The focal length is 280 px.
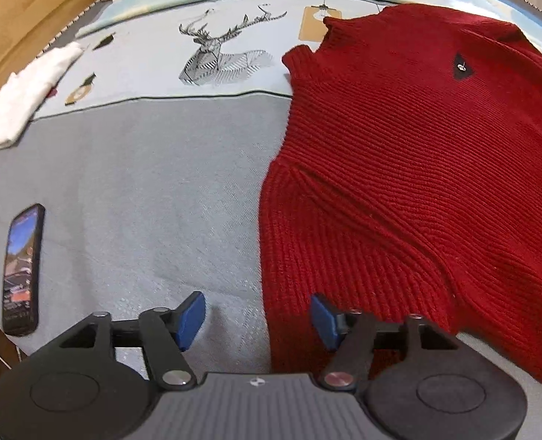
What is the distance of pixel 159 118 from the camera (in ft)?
0.928

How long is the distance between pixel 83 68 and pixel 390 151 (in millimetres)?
577

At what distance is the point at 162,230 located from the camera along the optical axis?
8.77 inches

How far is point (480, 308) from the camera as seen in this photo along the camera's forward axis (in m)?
0.149

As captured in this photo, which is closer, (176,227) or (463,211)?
(463,211)

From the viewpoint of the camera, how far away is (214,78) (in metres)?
0.300

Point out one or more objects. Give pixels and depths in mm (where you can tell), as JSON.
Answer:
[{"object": "dark red knitted sweater", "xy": [407, 162], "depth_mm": 201}, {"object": "phone", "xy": [21, 273]}, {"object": "white folded cloth", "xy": [27, 95]}]

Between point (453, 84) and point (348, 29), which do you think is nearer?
point (453, 84)

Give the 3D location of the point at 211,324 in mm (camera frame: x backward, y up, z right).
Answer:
(-186, -76, -43)

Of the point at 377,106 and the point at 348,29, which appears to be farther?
the point at 348,29

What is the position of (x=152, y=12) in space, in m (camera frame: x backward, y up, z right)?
(-0.464, 0.494, -0.270)

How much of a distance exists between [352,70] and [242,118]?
0.128 metres

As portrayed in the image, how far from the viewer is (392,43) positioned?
276mm

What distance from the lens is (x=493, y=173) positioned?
0.184 metres

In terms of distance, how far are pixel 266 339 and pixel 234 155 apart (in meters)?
0.159

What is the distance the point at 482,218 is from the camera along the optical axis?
17.4 centimetres

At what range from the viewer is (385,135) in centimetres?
21.2

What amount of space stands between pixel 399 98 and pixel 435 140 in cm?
5.4
